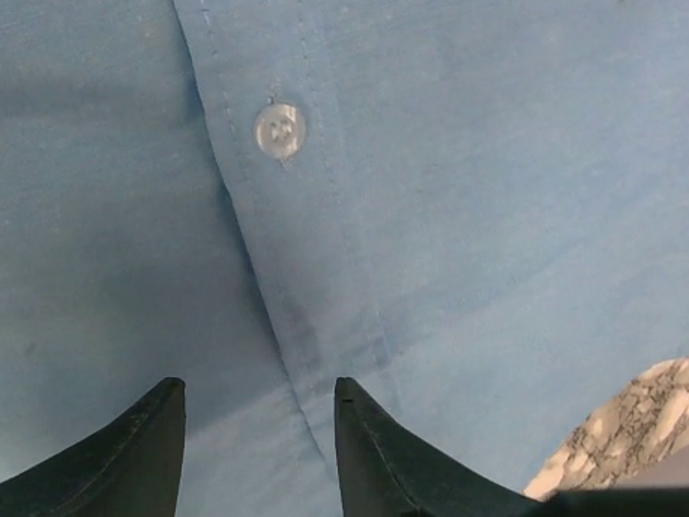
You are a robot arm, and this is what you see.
Question: To push the blue cloth at (48, 223) off the farther of the photo's left and right edges, which side of it do I poke, left or right?
Answer: left

Question: Rotating the image by a half turn, which half holds the blue cloth at (48, 223), left or right?
Answer: right

